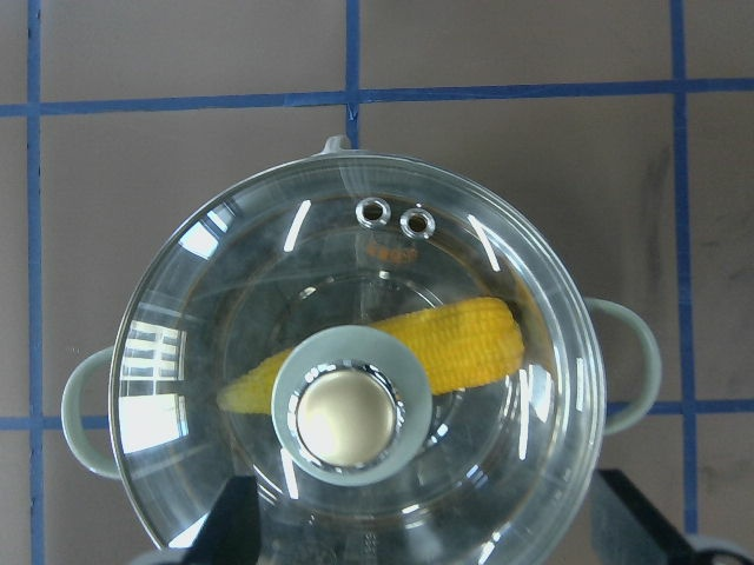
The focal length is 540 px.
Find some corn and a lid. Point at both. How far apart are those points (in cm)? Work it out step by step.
Corn: pixel (467, 344), depth ≈ 30.3 cm
Lid: pixel (357, 332), depth ≈ 23.0 cm
Difference in the image plane ≈ 5.9 cm
Depth difference = 30.3 - 23.0 = 7.3 cm
Distance = √(difference in the image plane² + depth difference²) = √(5.9² + 7.3²) = 9.4 cm
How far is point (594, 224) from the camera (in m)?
0.396
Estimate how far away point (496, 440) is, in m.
0.319
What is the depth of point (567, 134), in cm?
39.8
